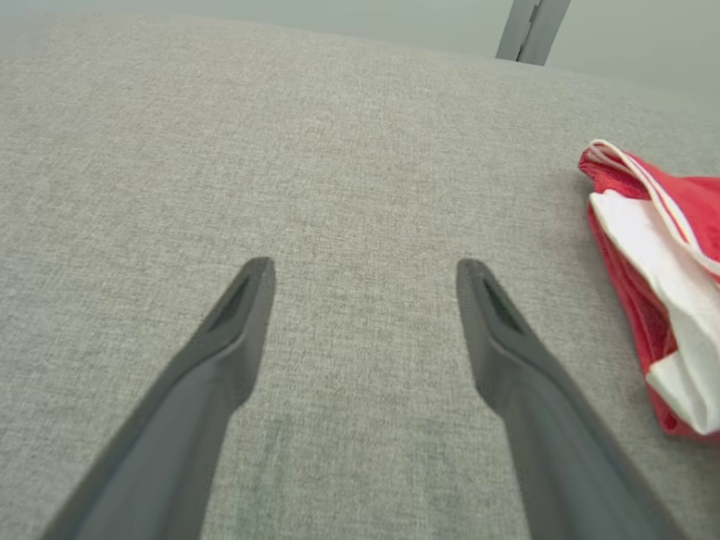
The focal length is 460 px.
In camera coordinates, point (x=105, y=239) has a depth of 18.1 cm.
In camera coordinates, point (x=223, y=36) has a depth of 33.4 cm.
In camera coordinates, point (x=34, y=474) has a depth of 12.6 cm.
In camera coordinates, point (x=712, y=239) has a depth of 18.4 cm.
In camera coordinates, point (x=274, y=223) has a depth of 19.7 cm.
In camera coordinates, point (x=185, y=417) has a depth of 6.9 cm.
